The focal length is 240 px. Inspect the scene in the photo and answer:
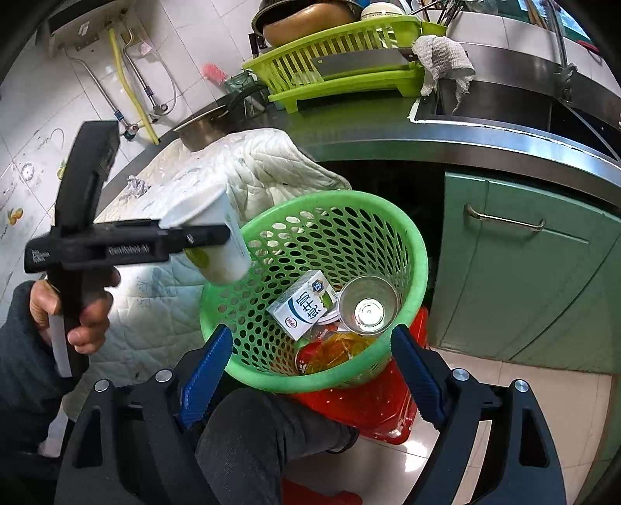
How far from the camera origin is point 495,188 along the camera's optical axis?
0.23 m

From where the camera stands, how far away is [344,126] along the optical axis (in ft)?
1.10

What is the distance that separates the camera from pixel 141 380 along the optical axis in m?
0.26

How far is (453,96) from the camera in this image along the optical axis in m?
0.28

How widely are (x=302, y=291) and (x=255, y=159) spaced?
24.2cm

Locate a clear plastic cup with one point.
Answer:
[367,307]

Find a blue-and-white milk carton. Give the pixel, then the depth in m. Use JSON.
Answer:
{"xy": [303, 305], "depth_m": 0.379}

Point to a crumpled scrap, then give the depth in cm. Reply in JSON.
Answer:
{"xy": [136, 185], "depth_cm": 56.3}

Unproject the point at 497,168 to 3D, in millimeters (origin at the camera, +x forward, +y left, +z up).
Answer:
(206, -228, 117)

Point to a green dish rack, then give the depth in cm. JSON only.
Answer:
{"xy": [349, 83], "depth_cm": 37.7}

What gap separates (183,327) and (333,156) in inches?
13.48

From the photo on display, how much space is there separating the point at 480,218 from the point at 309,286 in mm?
282

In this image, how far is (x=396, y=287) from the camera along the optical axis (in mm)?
329

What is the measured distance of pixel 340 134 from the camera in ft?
1.04

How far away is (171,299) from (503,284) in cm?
56.0

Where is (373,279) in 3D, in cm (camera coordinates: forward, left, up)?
(34.3, -9.3, -2.2)

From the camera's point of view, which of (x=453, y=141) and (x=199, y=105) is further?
(x=199, y=105)

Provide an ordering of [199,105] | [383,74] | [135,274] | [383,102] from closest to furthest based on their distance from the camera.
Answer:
[135,274] < [383,74] < [383,102] < [199,105]

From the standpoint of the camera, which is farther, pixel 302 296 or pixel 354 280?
pixel 302 296

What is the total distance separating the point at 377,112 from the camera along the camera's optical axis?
0.34m

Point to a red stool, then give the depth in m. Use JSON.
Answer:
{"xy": [361, 404], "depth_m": 0.364}

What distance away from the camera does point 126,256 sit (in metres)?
0.12
